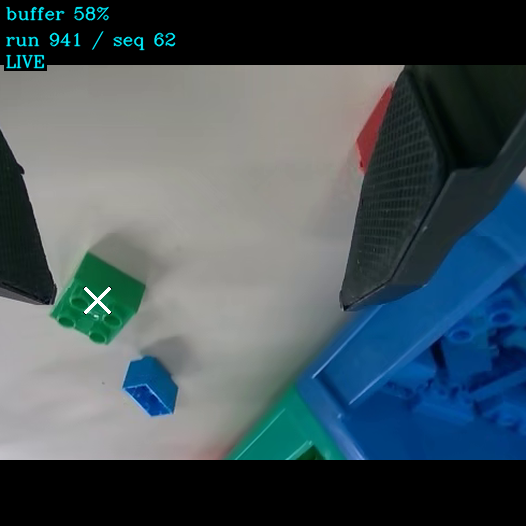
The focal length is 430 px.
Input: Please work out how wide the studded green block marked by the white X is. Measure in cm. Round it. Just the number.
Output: 3
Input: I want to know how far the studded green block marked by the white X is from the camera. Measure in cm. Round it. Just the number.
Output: 19
